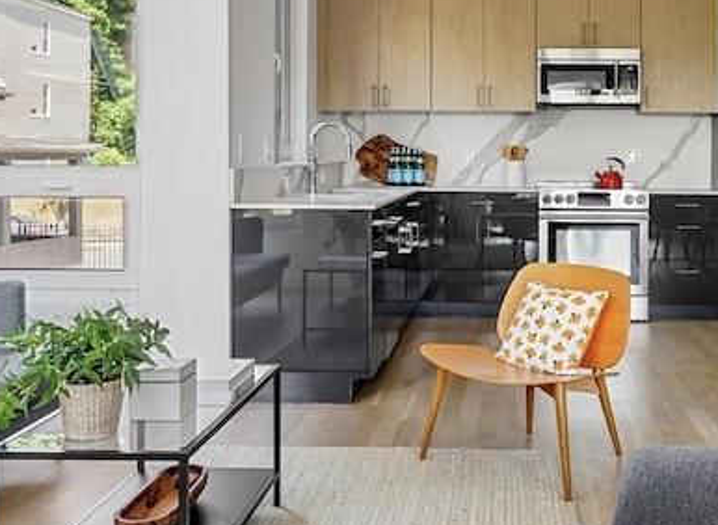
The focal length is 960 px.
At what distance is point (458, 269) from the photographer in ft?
22.1

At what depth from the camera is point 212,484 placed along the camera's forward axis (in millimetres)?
2885

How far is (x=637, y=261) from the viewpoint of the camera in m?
6.54

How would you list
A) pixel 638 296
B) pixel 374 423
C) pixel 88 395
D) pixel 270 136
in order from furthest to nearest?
1. pixel 638 296
2. pixel 270 136
3. pixel 374 423
4. pixel 88 395

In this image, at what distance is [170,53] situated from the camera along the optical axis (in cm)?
426

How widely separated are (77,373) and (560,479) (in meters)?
1.74

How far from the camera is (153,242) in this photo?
4.36 meters

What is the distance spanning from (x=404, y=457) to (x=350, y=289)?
1.00 meters

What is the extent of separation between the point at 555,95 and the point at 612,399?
116 inches

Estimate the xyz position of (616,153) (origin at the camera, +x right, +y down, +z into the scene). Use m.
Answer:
(1.93, -0.81, 7.01)

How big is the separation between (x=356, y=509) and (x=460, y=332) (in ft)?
10.5

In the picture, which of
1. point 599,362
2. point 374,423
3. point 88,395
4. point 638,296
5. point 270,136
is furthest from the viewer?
point 638,296

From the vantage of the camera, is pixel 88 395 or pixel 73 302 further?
pixel 73 302

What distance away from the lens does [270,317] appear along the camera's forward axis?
4371 mm

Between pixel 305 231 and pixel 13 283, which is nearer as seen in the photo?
pixel 13 283

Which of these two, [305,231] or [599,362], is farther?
[305,231]

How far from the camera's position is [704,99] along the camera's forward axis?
21.6 feet

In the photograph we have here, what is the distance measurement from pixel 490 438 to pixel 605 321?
2.46 ft

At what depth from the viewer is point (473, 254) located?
6.70 metres

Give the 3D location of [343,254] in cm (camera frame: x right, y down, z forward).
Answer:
(-7, -4, 434)

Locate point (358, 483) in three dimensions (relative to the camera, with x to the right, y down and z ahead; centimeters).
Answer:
(0, 74, 328)

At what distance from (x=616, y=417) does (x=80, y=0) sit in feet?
9.98

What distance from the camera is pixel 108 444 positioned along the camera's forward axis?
2237 mm
